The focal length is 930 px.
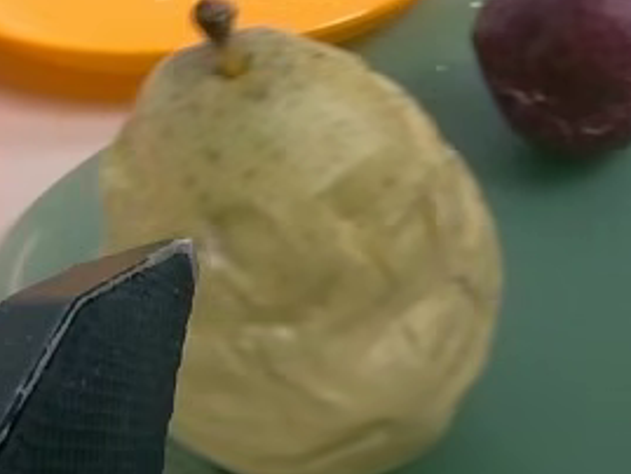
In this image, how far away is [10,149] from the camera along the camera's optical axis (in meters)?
0.26

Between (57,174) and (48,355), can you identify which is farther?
(57,174)

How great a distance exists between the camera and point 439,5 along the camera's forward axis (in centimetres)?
29.8

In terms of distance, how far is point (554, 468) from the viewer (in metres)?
0.17

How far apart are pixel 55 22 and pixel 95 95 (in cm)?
3.9

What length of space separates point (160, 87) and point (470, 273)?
0.181 ft

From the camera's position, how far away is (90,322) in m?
0.08

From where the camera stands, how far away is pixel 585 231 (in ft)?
0.71

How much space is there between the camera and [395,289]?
0.445ft

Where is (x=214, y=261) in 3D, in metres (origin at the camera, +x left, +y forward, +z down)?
(0.014, 0.133, 0.003)

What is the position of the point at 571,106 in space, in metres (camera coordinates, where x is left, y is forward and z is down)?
(-0.060, 0.212, -0.031)

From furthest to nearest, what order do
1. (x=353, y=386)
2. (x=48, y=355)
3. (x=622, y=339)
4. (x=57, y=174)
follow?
(x=57, y=174) > (x=622, y=339) > (x=353, y=386) > (x=48, y=355)

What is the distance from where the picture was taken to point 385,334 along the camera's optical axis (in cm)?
13.7

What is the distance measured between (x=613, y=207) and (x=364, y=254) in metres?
0.11

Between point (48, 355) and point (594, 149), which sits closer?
point (48, 355)

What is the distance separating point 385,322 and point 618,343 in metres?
0.08

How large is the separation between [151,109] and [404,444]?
0.216ft

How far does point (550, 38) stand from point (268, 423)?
114 millimetres

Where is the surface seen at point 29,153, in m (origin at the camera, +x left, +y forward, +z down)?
(0.075, 0.258, -0.023)

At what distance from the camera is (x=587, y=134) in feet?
0.71

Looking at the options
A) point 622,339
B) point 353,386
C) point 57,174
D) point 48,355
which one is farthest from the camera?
point 57,174

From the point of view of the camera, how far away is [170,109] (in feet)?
0.45

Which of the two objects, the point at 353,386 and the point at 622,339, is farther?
the point at 622,339
